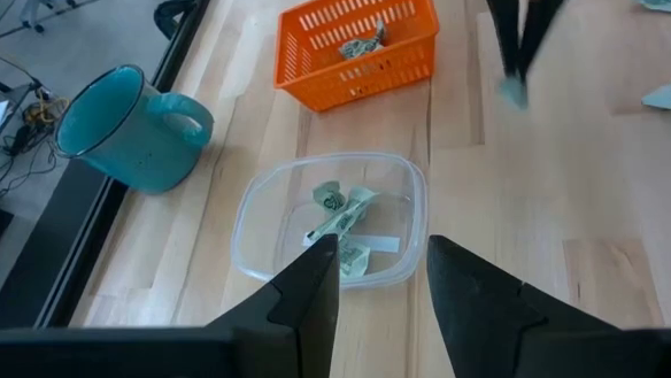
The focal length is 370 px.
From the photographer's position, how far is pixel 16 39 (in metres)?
3.632

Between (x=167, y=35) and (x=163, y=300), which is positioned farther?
(x=167, y=35)

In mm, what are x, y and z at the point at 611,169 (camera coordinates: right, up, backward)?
(187, 13, -242)

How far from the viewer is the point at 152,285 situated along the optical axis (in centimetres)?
36.3

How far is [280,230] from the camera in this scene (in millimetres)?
331

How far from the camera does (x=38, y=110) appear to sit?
2.680 meters

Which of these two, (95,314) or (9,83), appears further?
(9,83)

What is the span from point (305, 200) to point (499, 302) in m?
0.277

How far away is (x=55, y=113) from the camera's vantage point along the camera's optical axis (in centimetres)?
265.7

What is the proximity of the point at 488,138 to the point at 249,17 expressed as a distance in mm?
394

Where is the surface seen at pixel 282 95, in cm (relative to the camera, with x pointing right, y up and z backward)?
(-5.9, 10.4, -41.7)

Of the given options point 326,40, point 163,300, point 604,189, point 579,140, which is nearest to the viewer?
point 604,189

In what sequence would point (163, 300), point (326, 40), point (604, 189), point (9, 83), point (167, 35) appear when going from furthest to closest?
1. point (9, 83)
2. point (167, 35)
3. point (326, 40)
4. point (163, 300)
5. point (604, 189)

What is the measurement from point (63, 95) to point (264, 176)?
3095 millimetres

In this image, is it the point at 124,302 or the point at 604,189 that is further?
the point at 124,302

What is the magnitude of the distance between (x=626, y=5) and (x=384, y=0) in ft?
0.697

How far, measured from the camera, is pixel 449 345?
0.290 feet

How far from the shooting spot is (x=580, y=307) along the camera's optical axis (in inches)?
8.43

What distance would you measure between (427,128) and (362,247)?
0.118 metres

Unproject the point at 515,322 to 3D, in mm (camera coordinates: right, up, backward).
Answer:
(29, -22, -59)

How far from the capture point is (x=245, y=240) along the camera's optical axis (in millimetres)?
343

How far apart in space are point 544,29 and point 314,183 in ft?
0.693

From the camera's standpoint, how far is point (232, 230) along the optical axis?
35.4 centimetres
